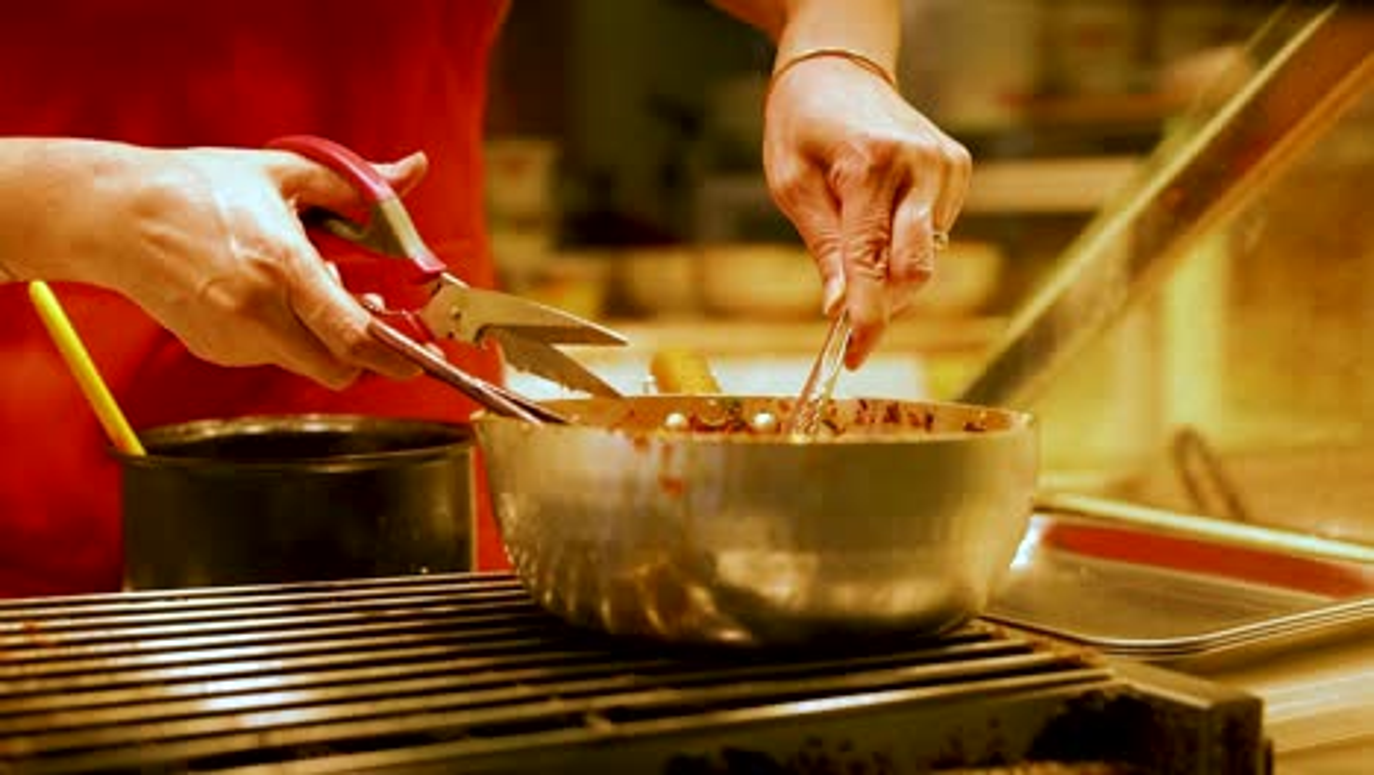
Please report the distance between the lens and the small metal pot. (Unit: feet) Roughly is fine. roughly 4 ft
